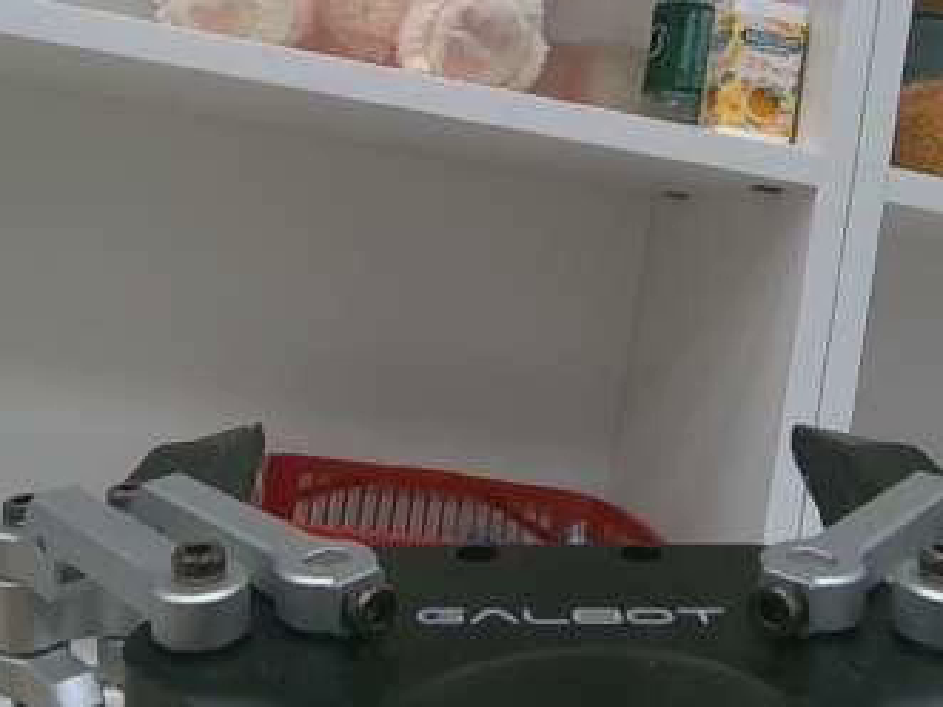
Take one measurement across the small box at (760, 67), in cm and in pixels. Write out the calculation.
Real size ≈ 5.1 cm
Edges: (707, 61), (803, 73)
Apparent size = √((803 - 707)² + (73 - 61)²) = 97 px
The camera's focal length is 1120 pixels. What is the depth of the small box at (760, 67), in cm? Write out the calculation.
Depth = focal length × real size / apparent size = 1120 × 5.1 / 97 = 58.9 cm
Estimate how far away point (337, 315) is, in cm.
75.3
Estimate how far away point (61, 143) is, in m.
0.722
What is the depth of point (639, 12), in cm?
79.3
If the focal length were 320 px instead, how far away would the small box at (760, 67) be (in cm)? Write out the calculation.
Depth = focal length × real size / apparent size = 320 × 5.1 / 97 = 16.8 cm
